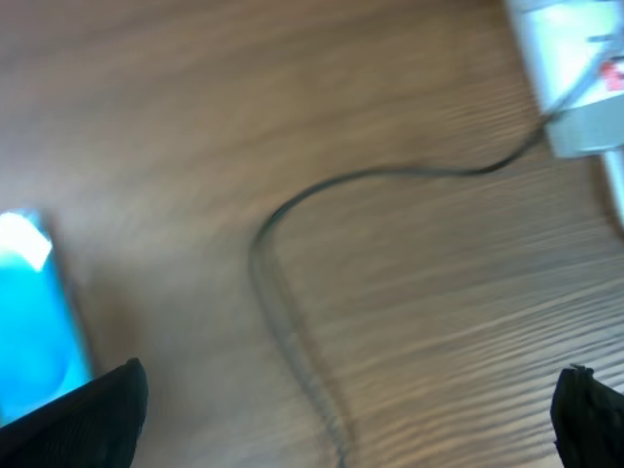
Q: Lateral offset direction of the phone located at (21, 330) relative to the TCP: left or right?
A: Left.
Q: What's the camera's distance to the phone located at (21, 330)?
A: 281 mm.
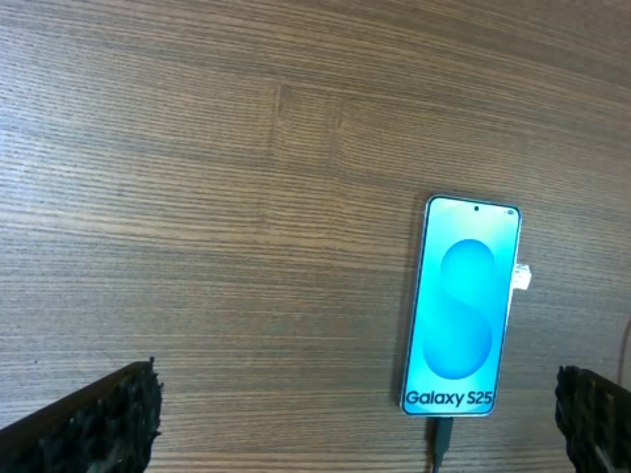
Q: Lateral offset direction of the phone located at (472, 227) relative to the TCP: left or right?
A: Right.
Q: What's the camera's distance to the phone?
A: 280 mm.
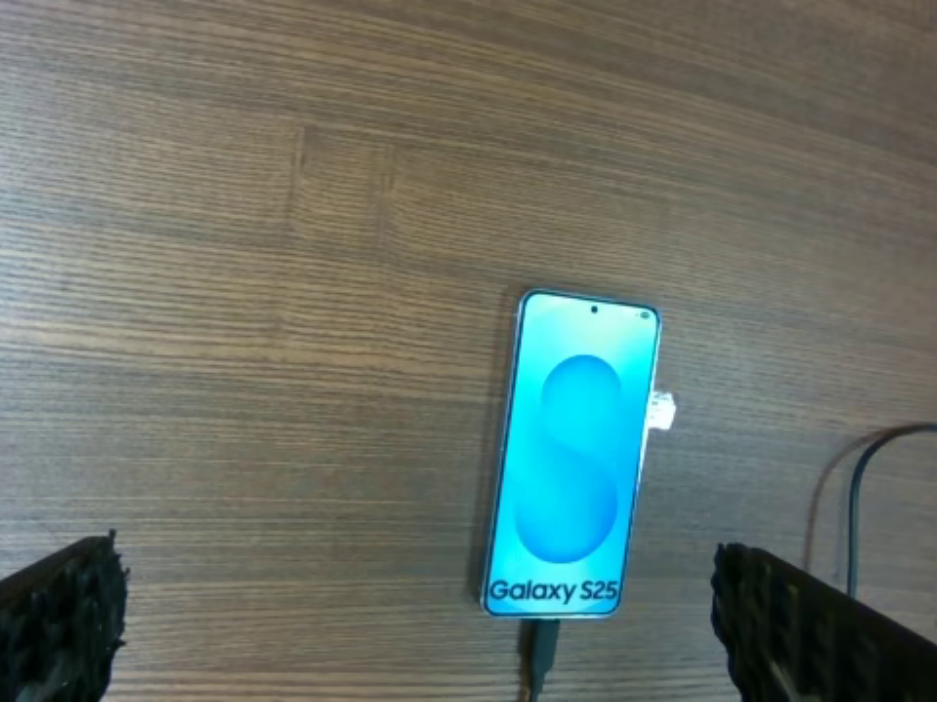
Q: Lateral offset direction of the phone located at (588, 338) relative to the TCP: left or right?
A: Right.
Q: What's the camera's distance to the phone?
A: 280 mm.
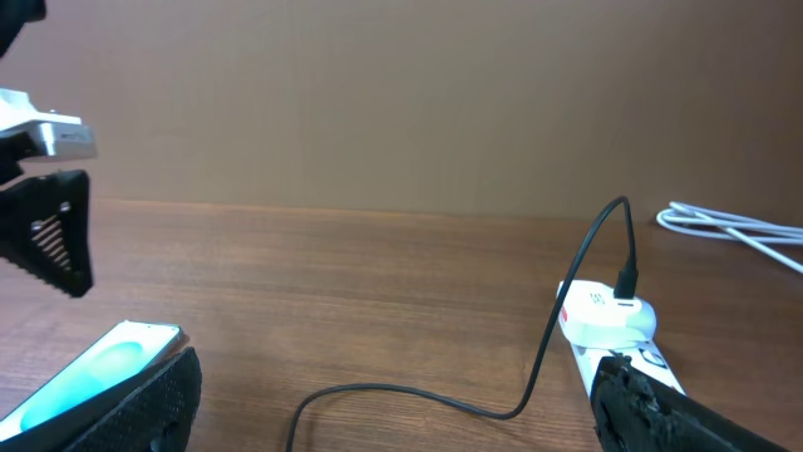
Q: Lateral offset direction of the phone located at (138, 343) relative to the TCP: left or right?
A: Left.
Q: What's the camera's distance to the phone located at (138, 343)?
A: 360 mm.
